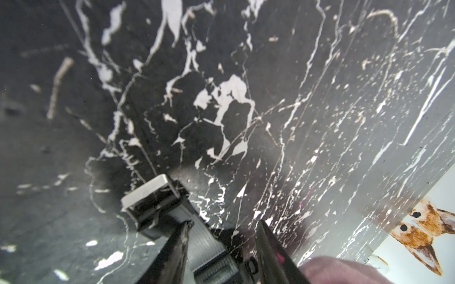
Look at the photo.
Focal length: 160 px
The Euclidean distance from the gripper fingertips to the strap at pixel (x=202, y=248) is 0.02 m.
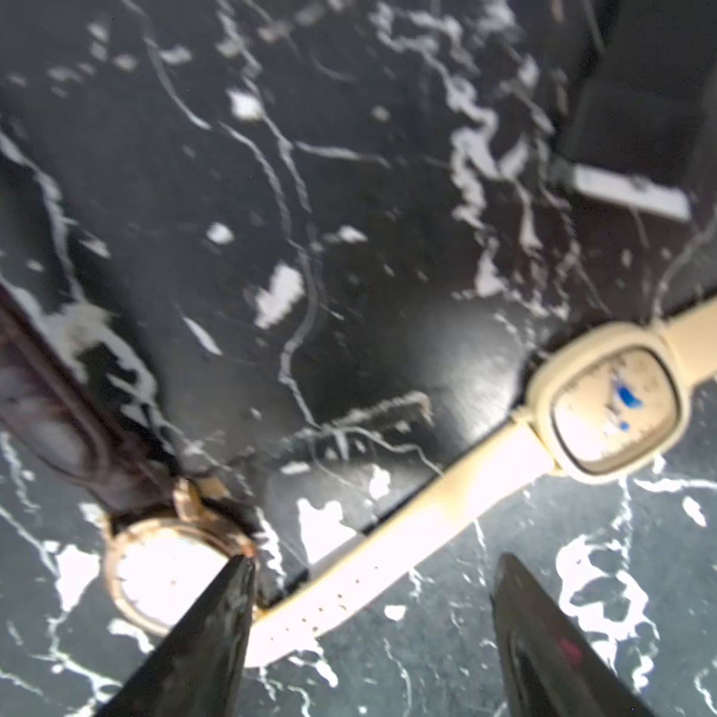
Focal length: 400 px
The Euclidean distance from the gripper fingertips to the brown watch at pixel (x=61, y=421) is 0.08 m.
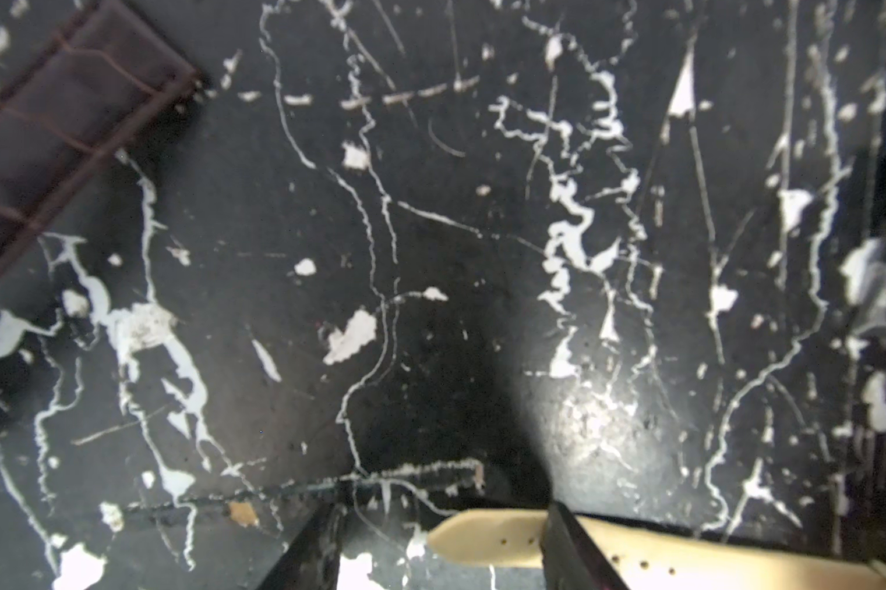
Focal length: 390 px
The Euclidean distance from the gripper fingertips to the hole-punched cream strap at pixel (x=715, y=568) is 0.06 m.
